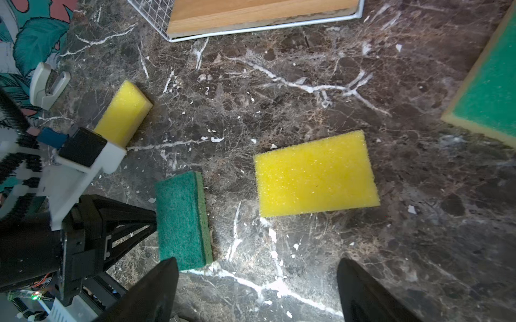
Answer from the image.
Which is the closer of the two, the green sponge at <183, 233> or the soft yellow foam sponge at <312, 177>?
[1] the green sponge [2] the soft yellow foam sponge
[2] the soft yellow foam sponge
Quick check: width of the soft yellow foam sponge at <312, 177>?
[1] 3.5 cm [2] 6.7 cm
[2] 6.7 cm
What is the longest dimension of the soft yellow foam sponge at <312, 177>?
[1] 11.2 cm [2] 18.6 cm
[1] 11.2 cm
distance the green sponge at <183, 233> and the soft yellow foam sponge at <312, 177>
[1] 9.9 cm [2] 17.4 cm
[2] 17.4 cm
